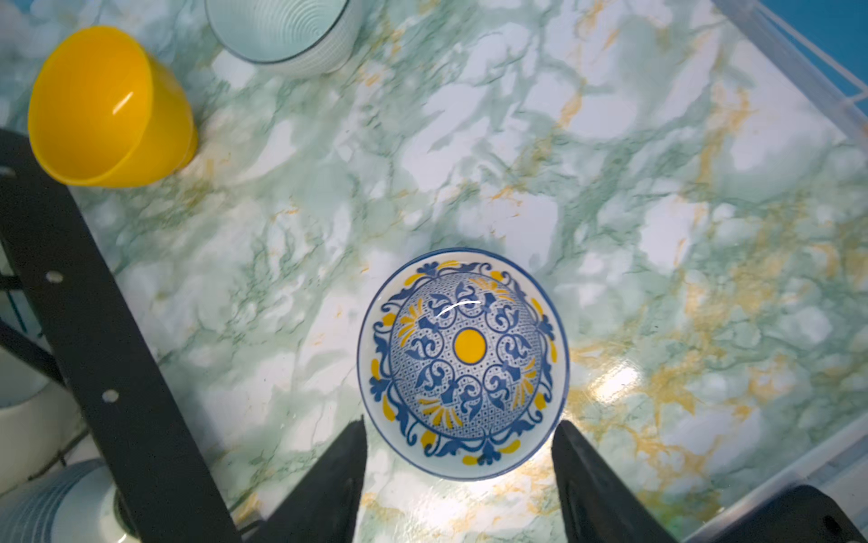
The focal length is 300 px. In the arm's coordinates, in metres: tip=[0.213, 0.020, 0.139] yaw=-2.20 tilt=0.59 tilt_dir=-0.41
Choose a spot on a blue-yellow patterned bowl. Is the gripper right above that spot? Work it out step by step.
Blue-yellow patterned bowl: at (464, 362)
Spot straight below the gripper: (476, 363)
Gap right in the picture ≈ -0.009 m
Gap up in the picture ≈ 0.000 m
Picture right, in the arm's axes = (cos(yaw), sin(yaw)) = (cos(-2.20), sin(-2.20)) = (-0.589, -0.808)
Picture up, in the arm's axes = (-sin(yaw), cos(yaw)) = (0.808, -0.589)
Move = gap right × picture right + gap up × picture up = -0.009 × (-0.589, -0.808) + 0.000 × (0.808, -0.589) = (0.005, 0.007) m
Target = tip + move = (0.213, 0.020) + (0.005, 0.007) = (0.218, 0.027) m
Length of the move = √(0.005² + 0.007²) = 0.009 m
Lined up (within 0.02 m)? 0.009 < 0.02, so yes
